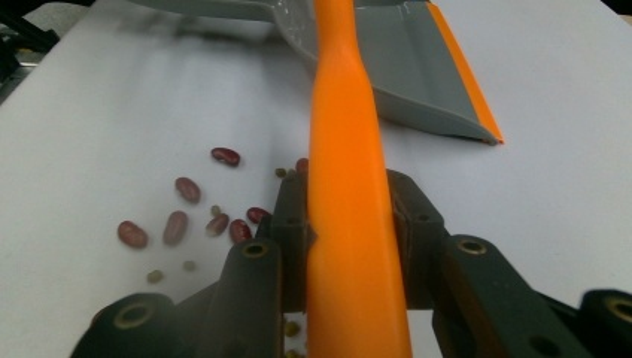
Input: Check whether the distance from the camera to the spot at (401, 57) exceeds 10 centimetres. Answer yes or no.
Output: Yes.
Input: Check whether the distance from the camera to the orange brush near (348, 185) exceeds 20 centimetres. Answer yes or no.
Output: No.
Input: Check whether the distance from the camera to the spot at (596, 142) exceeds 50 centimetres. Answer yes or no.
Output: No.
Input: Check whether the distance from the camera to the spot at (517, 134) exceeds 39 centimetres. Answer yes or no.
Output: No.
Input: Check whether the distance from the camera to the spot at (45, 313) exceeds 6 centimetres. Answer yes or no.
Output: Yes.
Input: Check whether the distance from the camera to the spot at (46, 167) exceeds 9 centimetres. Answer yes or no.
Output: Yes.
